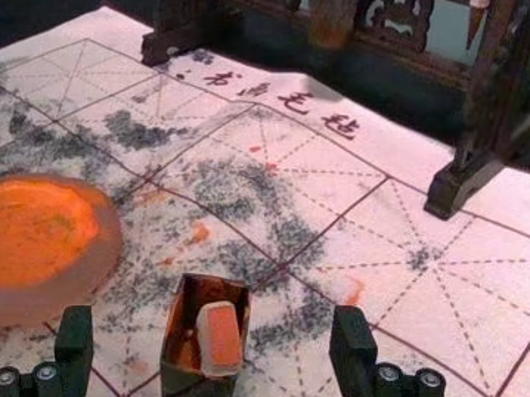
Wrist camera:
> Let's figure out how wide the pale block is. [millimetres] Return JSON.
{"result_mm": 13}
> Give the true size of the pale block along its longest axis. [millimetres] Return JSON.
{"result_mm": 23}
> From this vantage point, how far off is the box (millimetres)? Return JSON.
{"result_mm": 199}
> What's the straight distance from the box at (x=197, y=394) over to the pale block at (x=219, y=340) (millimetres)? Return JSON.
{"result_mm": 31}
